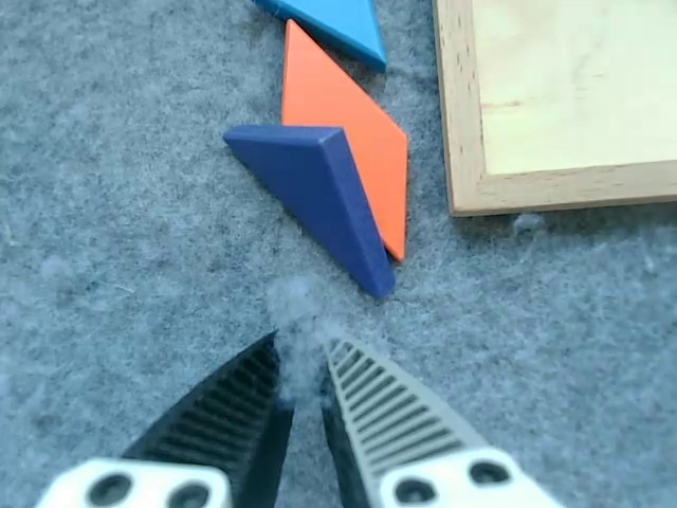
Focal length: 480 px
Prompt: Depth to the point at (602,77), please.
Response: 13.4 centimeters

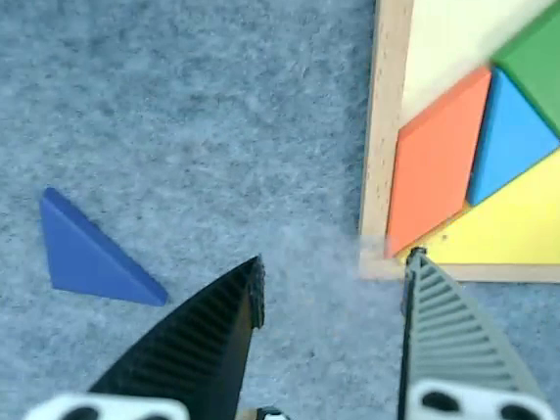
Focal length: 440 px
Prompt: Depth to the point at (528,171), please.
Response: 14.8 centimeters

